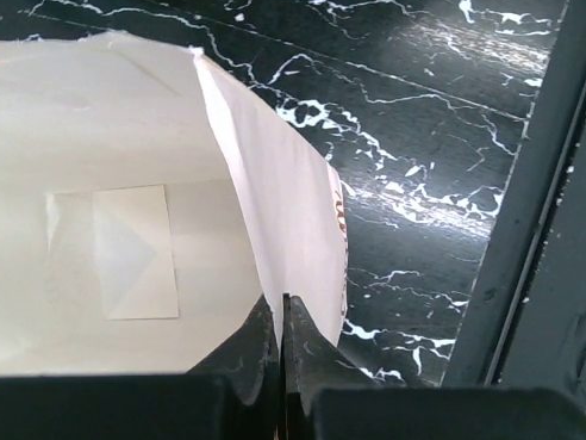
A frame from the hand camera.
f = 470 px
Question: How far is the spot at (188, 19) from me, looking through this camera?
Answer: ~0.405 metres

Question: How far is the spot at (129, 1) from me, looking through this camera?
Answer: ~0.408 metres

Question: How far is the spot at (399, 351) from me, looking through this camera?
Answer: ~0.383 metres

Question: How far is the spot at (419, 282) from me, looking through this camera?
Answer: ~0.385 metres

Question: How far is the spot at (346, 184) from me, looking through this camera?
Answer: ~0.392 metres

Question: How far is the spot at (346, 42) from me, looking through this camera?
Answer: ~0.398 metres

